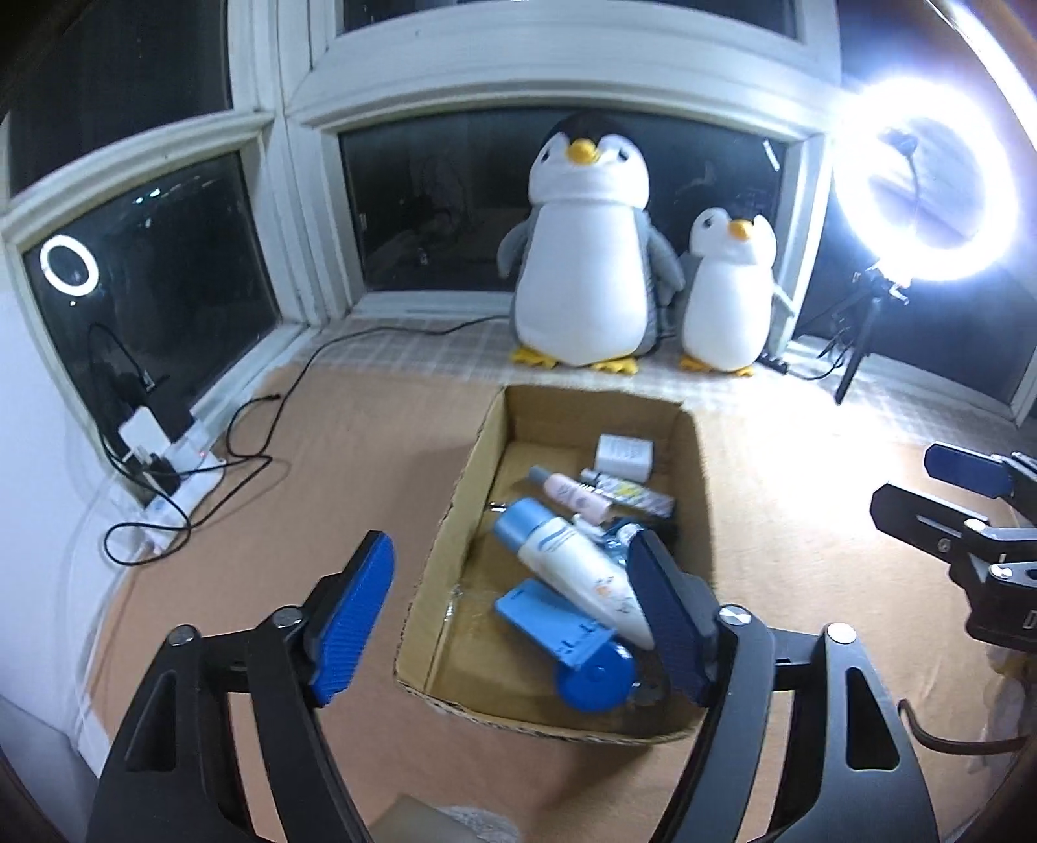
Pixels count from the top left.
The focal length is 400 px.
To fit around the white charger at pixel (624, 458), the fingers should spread 0.048 m.
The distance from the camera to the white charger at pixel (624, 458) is 0.323 m.
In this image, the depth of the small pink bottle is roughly 0.300 m.
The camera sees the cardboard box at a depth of 0.231 m.
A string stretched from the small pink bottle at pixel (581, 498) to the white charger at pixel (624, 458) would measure 0.055 m.
